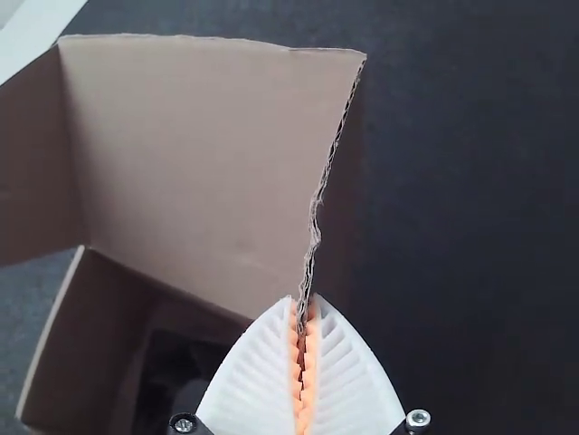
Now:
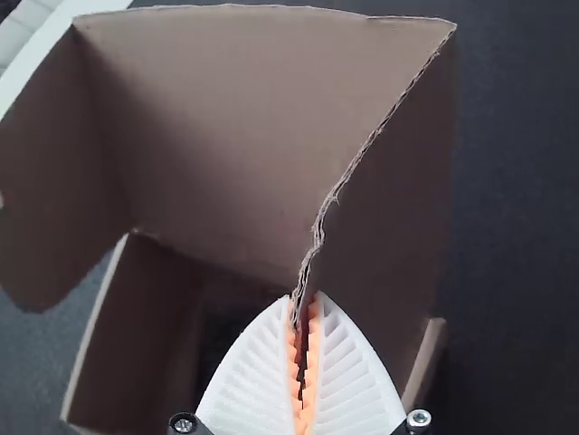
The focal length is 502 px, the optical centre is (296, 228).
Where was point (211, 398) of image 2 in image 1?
on the gripper
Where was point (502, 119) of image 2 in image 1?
[420, 135]
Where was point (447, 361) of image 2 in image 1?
hidden
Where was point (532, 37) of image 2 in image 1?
[457, 45]
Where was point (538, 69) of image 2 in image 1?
[462, 79]
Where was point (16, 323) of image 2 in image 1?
out of view
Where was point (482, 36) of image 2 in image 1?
[404, 48]
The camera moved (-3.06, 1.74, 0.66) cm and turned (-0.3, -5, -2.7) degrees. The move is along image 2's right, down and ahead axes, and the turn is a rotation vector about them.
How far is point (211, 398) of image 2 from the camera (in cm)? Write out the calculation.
Match in image 1: it moves with the camera, so can't triangulate
Estimated depth ≈ 11.0 cm
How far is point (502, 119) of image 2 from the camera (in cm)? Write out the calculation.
Match in image 1: (420, 135)
Lens distortion: too large to triangulate
Estimated depth ≈ 34.6 cm
